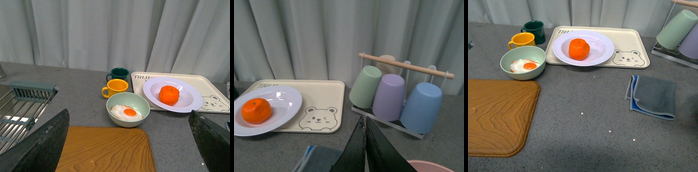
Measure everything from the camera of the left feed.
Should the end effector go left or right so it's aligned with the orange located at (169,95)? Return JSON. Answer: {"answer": "right"}
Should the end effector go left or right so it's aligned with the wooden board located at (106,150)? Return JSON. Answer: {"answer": "left"}
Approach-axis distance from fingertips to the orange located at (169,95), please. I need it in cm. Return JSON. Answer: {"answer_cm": 34.7}
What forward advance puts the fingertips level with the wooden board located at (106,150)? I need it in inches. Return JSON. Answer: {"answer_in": 6.1}
